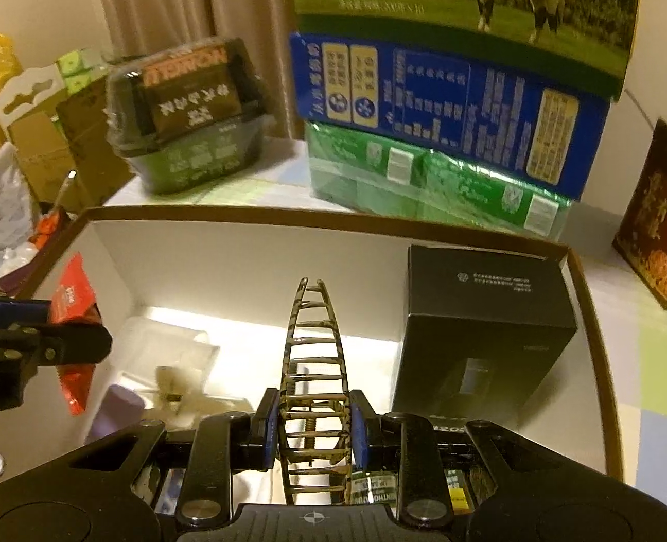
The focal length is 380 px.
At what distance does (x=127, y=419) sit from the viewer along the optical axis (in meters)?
0.201

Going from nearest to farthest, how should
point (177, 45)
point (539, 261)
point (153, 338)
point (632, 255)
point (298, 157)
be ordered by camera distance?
point (539, 261) → point (153, 338) → point (632, 255) → point (298, 157) → point (177, 45)

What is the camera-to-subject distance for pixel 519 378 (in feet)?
0.564

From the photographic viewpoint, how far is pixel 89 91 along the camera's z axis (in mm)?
854

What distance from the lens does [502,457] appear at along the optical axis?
73mm

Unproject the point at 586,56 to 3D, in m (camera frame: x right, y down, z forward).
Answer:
(0.169, -0.146, 0.185)

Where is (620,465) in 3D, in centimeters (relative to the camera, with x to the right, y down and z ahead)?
(11.7, 7.4, 10.7)

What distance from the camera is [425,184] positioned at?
0.333 meters

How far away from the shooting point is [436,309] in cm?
15.4

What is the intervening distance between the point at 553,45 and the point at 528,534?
27.3 centimetres

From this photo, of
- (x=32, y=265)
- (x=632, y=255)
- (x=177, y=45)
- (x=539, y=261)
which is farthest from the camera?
(x=177, y=45)

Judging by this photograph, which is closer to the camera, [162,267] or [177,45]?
[162,267]

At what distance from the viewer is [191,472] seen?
2.49 inches

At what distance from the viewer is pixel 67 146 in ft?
2.700

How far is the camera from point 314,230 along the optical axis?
22.8 centimetres

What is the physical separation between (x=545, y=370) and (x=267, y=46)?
1446 mm

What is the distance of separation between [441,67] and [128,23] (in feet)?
5.680

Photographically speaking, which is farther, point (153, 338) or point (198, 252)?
point (153, 338)

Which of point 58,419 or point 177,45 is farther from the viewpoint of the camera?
point 177,45

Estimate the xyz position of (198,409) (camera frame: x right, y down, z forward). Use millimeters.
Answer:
(-83, 85, 216)

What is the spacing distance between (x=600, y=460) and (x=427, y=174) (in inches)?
10.40

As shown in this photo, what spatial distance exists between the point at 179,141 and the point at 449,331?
14.82 inches

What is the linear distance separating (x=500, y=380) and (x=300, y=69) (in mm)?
315
